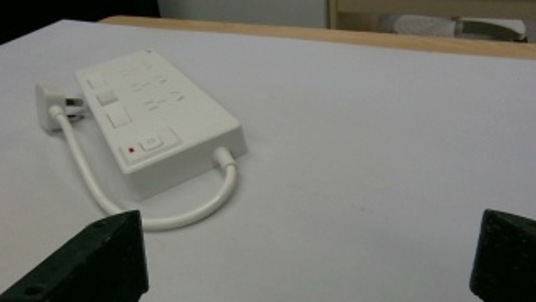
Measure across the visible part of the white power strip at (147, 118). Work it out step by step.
True span ≈ 8.5 cm
Opposite edges: (105, 138), (205, 91)
Span in pixels = √((205 - 105)² + (138 - 91)²) = 110 px
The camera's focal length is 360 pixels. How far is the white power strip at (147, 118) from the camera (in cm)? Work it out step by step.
Depth = focal length × true span / span in pixels = 360 × 8.5 / 110 = 27.8 cm
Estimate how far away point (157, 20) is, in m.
0.625
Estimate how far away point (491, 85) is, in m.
0.298
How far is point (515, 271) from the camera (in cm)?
8.1
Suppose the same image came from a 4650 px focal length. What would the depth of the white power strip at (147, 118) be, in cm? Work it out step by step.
Depth = focal length × true span / span in pixels = 4650 × 8.5 / 110 = 359.3 cm
